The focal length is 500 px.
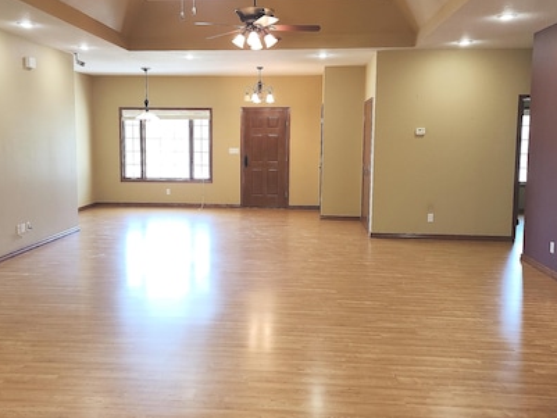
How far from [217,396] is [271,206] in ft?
25.2

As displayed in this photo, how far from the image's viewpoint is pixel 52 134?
6.92m

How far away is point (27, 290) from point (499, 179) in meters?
6.17

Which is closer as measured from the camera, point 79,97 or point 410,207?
point 410,207

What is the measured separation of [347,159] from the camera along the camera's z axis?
8835mm

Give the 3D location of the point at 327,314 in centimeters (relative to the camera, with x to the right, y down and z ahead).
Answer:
(40, 86, 417)

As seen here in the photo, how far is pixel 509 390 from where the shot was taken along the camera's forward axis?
2.99 meters

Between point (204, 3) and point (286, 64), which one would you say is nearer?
point (204, 3)

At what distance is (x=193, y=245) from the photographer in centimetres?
683

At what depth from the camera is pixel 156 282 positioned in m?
5.02

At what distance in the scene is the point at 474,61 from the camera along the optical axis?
275 inches

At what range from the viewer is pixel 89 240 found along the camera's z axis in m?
7.02

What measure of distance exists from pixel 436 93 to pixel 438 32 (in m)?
1.32

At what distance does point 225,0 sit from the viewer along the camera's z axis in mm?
6655

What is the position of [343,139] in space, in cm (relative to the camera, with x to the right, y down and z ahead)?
(113, -122, 877)

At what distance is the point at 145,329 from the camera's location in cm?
379

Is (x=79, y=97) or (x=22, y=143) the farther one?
(x=79, y=97)

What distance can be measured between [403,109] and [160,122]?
17.3 ft

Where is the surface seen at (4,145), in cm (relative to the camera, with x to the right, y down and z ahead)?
(-323, -76, 578)

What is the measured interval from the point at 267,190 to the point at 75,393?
7.74 metres

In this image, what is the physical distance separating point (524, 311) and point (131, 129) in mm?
8361

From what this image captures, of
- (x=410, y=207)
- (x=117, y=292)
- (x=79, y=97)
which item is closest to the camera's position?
(x=117, y=292)

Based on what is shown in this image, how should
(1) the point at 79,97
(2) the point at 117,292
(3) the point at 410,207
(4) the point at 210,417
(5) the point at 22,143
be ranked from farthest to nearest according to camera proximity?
(1) the point at 79,97 → (3) the point at 410,207 → (5) the point at 22,143 → (2) the point at 117,292 → (4) the point at 210,417
